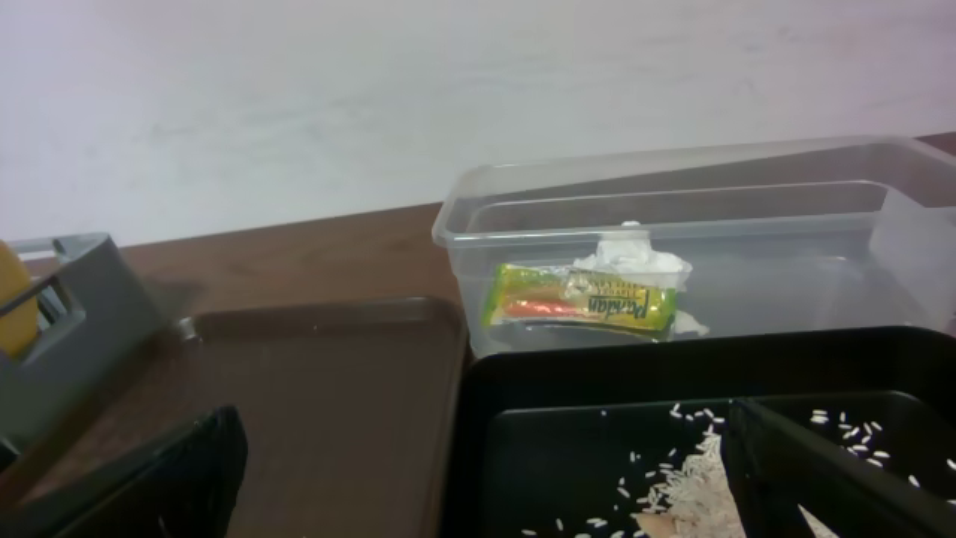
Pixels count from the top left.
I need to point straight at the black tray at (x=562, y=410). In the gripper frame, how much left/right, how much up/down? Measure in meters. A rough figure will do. The sideways and vertical offset from the gripper's axis to the black tray at (x=562, y=410) is 0.06 m right and 0.14 m down.
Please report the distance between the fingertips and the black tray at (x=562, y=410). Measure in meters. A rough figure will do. 0.23 m from the fingertips.
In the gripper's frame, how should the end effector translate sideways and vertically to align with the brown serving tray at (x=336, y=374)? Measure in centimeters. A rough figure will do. It's 11 cm left and 16 cm down in the gripper's frame.
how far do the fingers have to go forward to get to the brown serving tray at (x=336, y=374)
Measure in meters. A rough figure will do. The brown serving tray at (x=336, y=374): 0.23 m.
